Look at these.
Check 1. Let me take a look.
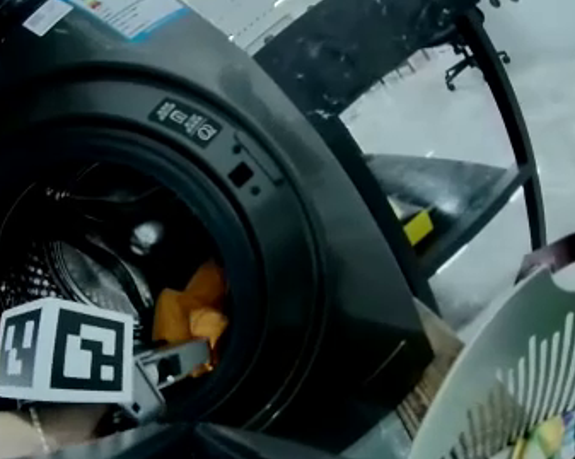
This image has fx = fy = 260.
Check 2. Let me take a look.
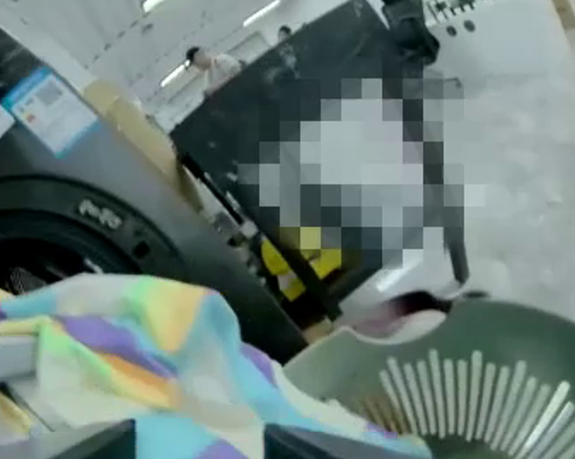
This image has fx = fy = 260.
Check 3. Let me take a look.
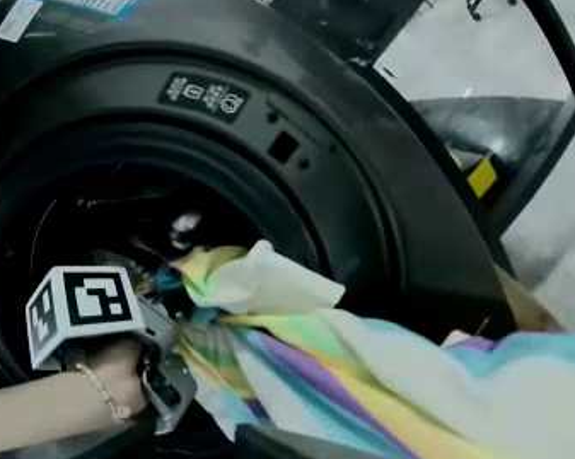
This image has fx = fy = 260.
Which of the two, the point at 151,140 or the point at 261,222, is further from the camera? point at 261,222
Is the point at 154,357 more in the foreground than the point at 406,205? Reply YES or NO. YES
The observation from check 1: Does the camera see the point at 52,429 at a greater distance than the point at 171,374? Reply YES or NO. NO
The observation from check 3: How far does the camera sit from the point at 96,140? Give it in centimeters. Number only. 16
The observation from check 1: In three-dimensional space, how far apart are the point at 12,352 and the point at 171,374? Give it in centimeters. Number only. 13
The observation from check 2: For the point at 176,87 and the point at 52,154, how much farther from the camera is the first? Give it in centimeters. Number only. 434
